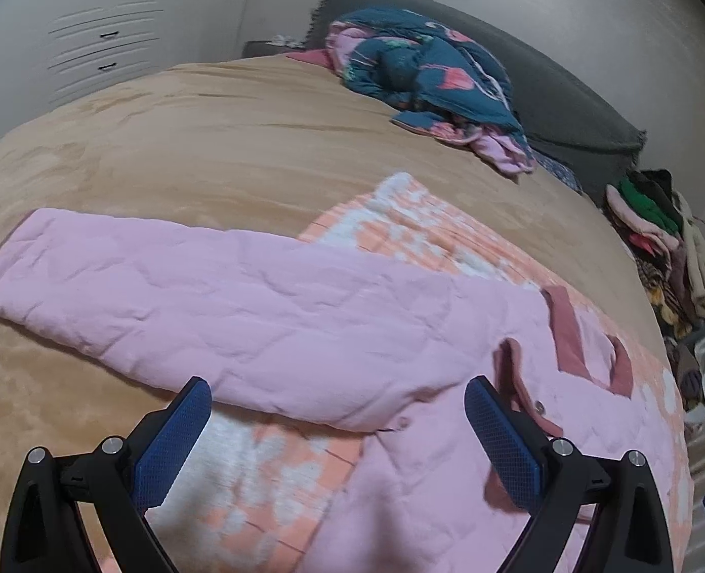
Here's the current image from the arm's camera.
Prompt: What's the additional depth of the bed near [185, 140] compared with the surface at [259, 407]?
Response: Subtracting the depth of the surface at [259, 407] from that of the bed near [185, 140] gives 25.7 centimeters.

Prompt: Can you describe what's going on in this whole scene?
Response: A robot gripper is held over a bed where a pink garment is spread out with one sleeve stretched to the left. A bunched-up colourful blanket lies near the dark headboard, and a pile of clothes sits off to the right. White drawers can be seen in the upper left corner.

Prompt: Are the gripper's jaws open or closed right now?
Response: The gripper is open, with a wide gap between its two fingers.

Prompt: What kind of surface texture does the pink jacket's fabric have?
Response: It has a quilted texture, with stitched lines making puffy sections.

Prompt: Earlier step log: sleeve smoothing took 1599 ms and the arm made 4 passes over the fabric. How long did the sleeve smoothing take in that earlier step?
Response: The sleeve smoothing took 1599 ms.

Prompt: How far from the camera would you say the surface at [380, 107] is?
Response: The distance from the camera to the surface at [380, 107] is 93.4 centimeters.

